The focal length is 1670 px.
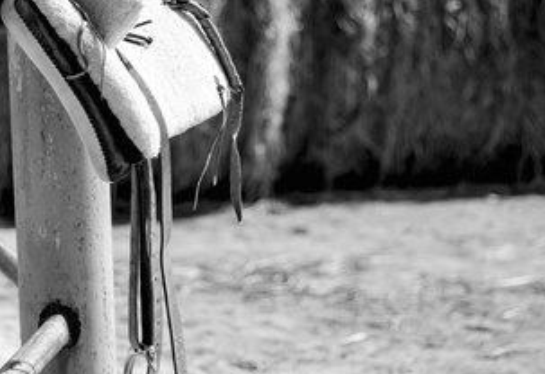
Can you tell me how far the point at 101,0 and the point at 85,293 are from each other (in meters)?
0.37

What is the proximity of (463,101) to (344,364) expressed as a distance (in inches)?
98.5

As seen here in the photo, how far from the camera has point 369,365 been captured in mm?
3981

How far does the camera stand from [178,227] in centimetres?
564

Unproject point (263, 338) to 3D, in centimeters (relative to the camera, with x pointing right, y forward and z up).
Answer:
(-2, 425, -38)

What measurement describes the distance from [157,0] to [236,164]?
0.75ft

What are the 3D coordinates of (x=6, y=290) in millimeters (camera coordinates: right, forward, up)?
(-744, 4691, -289)

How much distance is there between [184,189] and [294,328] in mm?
1722

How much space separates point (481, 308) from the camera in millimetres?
4565

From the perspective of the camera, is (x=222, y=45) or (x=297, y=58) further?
(x=297, y=58)

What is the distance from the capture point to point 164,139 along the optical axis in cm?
183

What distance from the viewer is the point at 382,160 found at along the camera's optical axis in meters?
6.28

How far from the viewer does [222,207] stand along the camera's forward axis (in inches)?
233

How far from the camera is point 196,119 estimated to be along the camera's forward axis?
199 centimetres

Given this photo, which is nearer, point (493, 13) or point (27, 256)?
point (27, 256)

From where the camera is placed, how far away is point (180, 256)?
518 centimetres

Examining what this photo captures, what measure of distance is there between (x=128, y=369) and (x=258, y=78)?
385 cm

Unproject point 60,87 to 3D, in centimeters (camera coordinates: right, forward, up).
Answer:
(-21, 164, 10)

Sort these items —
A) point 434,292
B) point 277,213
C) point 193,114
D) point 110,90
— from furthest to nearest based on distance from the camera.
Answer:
point 277,213 > point 434,292 > point 193,114 > point 110,90

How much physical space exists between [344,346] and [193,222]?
63.2 inches

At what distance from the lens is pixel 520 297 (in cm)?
467

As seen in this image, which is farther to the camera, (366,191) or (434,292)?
(366,191)

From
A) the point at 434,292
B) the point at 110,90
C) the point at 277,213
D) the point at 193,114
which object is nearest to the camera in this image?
the point at 110,90
